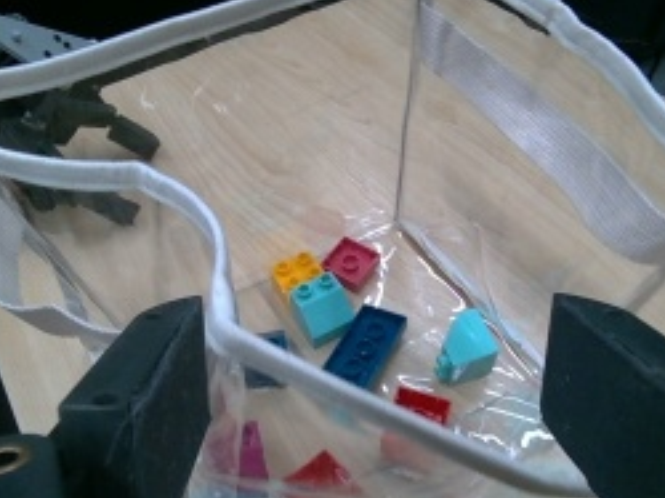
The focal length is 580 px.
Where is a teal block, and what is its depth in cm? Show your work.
Pixel: (320, 304)
Edges: (309, 282), (336, 337)
Span in pixels = sqrt((336 - 309)**2 + (337 - 282)**2) = 61 px
Physical span ~ 3.9 cm
Depth = focal length * physical span / span in pixels = 580 * 3.9 / 61 = 37.1 cm
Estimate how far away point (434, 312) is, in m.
0.394
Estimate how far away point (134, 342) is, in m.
0.083
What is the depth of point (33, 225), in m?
0.231
